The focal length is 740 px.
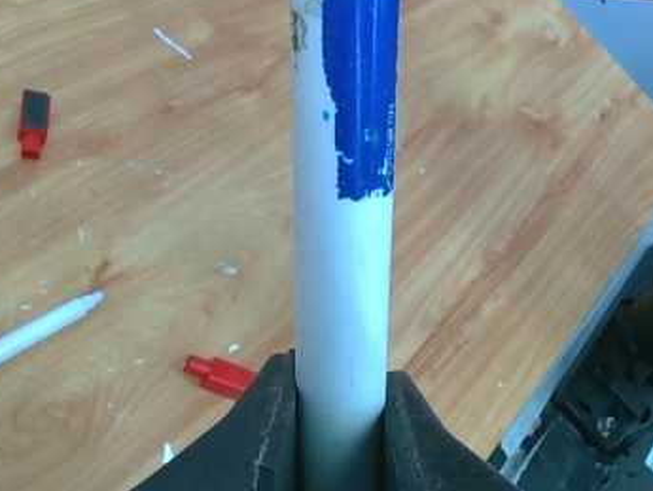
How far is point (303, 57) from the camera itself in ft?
0.319

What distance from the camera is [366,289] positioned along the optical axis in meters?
0.107

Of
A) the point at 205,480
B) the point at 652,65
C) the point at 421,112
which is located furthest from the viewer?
the point at 652,65

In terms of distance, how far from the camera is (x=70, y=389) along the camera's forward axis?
318 millimetres

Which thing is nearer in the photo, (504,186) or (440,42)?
(504,186)

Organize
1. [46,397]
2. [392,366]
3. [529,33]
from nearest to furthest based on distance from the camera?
1. [46,397]
2. [392,366]
3. [529,33]

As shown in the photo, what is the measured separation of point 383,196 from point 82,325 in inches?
10.32

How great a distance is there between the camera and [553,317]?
475 millimetres

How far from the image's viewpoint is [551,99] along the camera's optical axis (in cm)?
59.2

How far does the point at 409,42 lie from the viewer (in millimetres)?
540

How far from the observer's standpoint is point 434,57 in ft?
1.788

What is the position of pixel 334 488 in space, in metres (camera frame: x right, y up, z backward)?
(0.001, -0.039, -0.117)

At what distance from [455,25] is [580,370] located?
0.924 ft

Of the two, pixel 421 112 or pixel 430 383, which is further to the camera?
pixel 421 112

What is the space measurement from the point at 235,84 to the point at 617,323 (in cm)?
29.0

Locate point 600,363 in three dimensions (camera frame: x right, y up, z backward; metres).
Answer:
(0.176, -0.075, -0.465)

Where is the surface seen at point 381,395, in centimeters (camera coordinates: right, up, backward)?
(0.9, -2.4, -11.7)

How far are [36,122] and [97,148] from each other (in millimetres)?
33

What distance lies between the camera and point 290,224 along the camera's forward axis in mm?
414

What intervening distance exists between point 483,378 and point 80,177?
24.6 cm

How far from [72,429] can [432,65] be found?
36.0 cm

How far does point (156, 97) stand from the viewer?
0.413 metres
